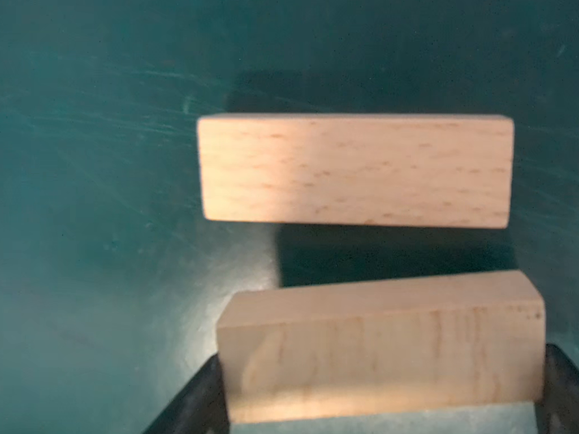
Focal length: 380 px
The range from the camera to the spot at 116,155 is 12.1 centimetres.
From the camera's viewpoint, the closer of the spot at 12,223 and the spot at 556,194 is the spot at 556,194.
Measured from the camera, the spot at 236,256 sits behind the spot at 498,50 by 3.8 centimetres.
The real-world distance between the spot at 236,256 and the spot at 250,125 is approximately 4.2 centimetres.
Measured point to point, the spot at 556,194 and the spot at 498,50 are 3.9 centimetres apart.
